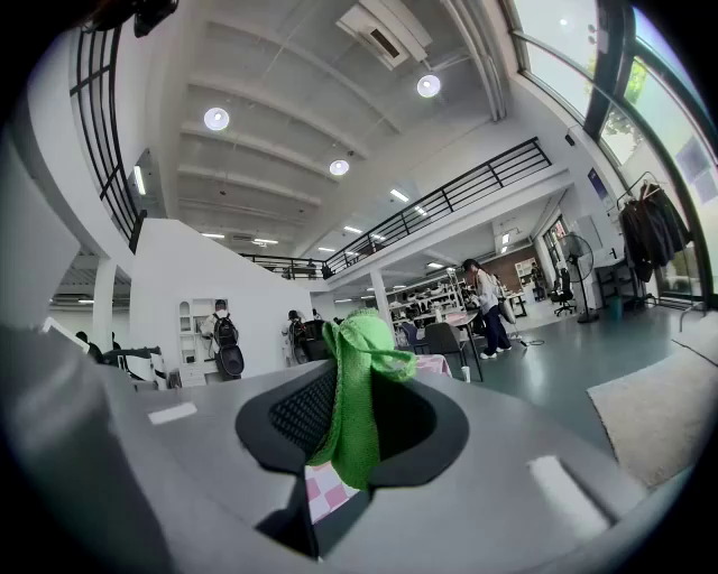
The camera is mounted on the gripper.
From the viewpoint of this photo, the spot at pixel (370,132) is 4.20 metres away.
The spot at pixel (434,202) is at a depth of 3.99 metres.
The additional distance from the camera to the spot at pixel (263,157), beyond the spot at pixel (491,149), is 1.49 metres.
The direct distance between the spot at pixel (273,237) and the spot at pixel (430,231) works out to 7.53 metres.
